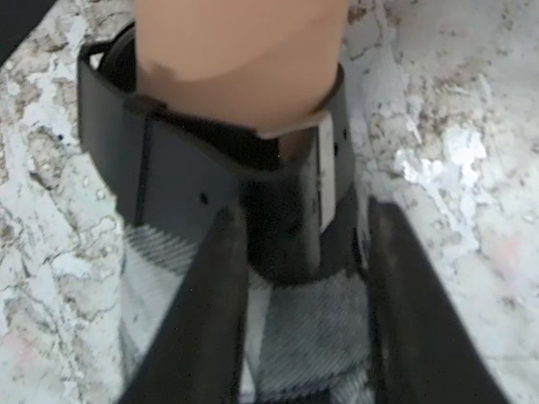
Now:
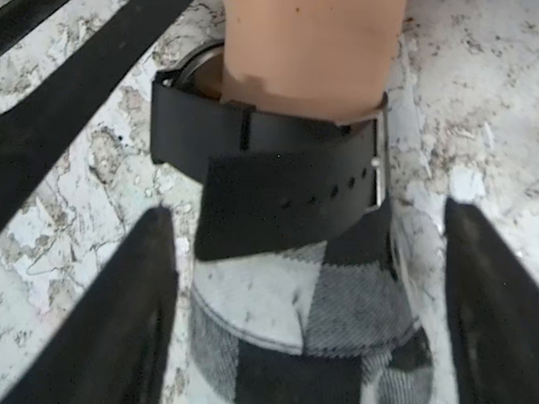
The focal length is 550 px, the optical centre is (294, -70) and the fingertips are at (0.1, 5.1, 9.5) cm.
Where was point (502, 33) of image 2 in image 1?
out of view
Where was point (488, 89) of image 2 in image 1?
[481, 35]
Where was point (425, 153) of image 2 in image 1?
[413, 117]
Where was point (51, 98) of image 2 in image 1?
out of view
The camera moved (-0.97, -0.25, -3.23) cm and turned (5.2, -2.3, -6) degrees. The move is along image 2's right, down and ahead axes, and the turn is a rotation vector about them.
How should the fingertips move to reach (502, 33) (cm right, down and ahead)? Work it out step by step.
Match in image 1: out of view, so can't triangulate
Depth: about 16.6 cm
Right of the camera: about 6.3 cm
Down from the camera: about 2.9 cm
From the fingertips = (right, down, depth) - fingertips = (6.3, 2.9, 16.6) - (0.1, 5.1, 9.5) = (6.2, -2.2, 7.1) cm
Would the fingertips close on that exact spot? no
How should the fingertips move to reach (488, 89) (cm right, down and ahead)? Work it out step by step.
Match in image 1: (481, 35)
Lens distortion: small, but non-square pixels can throw off triangulation
Depth: about 16.7 cm
Right of the camera: about 5.9 cm
Down from the camera: about 4.5 cm
From the fingertips = (right, down, depth) - fingertips = (5.9, 4.5, 16.7) - (0.1, 5.1, 9.5) = (5.8, -0.6, 7.2) cm
Would the fingertips close on that exact spot? no
